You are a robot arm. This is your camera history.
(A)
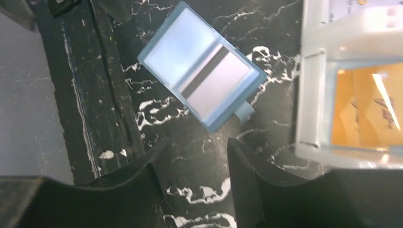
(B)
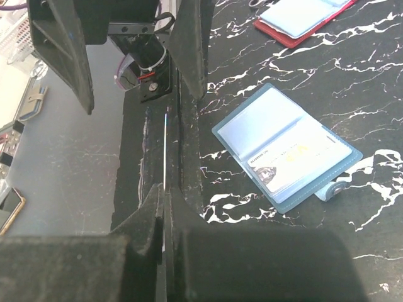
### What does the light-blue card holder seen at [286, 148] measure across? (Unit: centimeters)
The light-blue card holder seen at [286, 148]: about 10.2 centimeters.

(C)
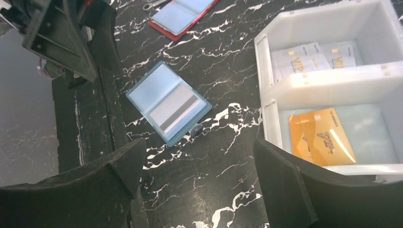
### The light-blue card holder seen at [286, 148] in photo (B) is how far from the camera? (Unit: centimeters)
I'd say 32.1 centimeters.

